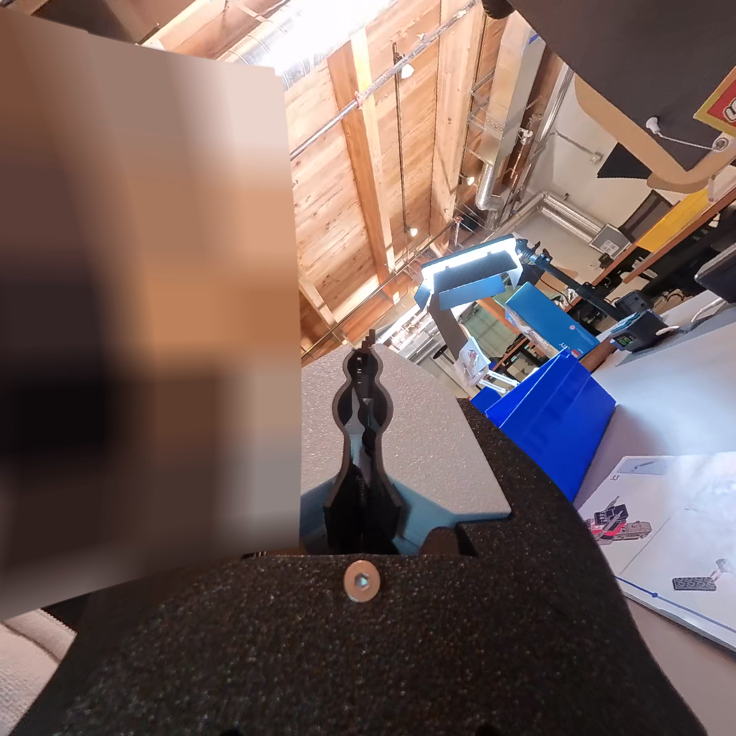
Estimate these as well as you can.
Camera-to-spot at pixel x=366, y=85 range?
7.8 ft or so.
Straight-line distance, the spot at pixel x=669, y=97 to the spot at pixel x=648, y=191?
It comes to 18.3 ft.
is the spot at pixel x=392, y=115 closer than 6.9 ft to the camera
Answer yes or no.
No.
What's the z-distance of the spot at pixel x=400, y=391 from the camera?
That's 0.3 ft.
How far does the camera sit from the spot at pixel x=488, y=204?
15.1 ft.
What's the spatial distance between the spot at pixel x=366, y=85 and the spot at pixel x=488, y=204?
Around 9.5 ft, point to point.
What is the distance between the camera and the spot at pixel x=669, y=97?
Around 1.1 ft.
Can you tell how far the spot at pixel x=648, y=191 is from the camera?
Depth: 13.7 ft.
